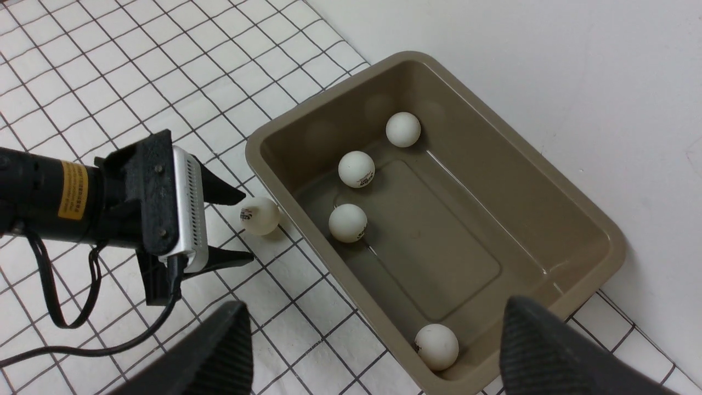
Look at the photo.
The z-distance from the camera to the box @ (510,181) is 50.8cm.
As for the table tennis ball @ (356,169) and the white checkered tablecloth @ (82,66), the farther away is the white checkered tablecloth.
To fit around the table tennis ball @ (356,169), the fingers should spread 4.1cm.
